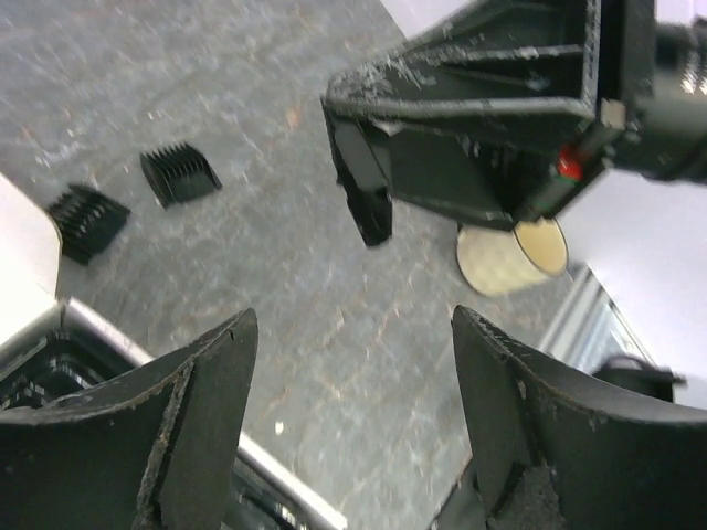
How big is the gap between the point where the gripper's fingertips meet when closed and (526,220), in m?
0.092

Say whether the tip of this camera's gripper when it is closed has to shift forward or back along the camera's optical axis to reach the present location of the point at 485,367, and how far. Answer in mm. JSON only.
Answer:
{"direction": "back", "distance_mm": 37}

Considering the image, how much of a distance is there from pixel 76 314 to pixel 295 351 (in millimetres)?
163

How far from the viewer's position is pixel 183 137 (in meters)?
0.359

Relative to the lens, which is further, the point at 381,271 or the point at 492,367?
the point at 381,271

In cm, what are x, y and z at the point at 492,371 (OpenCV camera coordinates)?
(3.3, 2.6, 10.6)

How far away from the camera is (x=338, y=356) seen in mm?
368

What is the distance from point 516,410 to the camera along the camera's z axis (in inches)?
3.56

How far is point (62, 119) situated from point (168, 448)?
32.3 centimetres

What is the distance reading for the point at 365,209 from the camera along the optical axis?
16.0 centimetres

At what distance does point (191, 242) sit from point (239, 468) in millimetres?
171

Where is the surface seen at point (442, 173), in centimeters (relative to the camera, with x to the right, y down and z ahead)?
(3.6, -4.1, 19.0)

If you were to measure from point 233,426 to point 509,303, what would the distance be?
0.456 metres

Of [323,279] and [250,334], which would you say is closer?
[250,334]

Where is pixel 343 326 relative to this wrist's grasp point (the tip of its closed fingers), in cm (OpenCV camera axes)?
(-1.3, 3.3, 23.2)

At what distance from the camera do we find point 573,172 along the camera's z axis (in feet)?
0.501

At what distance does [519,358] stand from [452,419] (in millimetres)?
342

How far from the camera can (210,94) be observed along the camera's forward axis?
1.272ft

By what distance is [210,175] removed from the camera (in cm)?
34.8

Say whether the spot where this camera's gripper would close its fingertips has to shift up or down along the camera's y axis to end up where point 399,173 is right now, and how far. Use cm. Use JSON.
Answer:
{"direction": "up", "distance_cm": 5.9}

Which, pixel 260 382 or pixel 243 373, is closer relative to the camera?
pixel 243 373

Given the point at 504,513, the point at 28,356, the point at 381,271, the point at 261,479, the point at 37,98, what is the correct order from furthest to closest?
the point at 381,271 → the point at 37,98 → the point at 261,479 → the point at 28,356 → the point at 504,513

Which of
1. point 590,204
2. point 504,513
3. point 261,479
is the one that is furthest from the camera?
point 590,204

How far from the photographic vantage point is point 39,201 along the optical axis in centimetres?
28.3

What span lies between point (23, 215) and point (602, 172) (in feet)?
0.768

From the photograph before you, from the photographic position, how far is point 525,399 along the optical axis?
3.38 inches

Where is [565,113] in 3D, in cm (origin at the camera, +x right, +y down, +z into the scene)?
(6.0, -4.5, 12.5)
